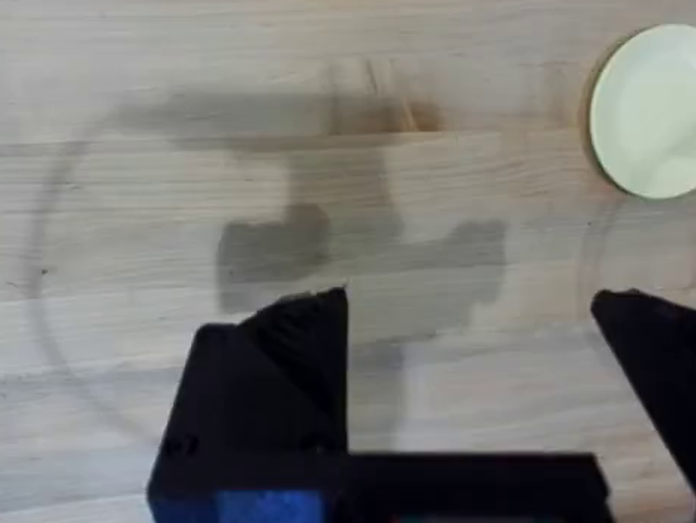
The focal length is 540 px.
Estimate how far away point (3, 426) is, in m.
0.339
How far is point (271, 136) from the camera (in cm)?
33.7
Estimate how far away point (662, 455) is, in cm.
43.1
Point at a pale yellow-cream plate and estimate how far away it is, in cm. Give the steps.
Pixel: (666, 106)
Edge pixels: (665, 26), (665, 197)
Size in the image = 197 - 26 = 171 px
Actual size ≈ 11.5 cm
Distance from the camera = focal length * actual size / size in the image = 540 * 11.5 / 171 = 36.3 cm
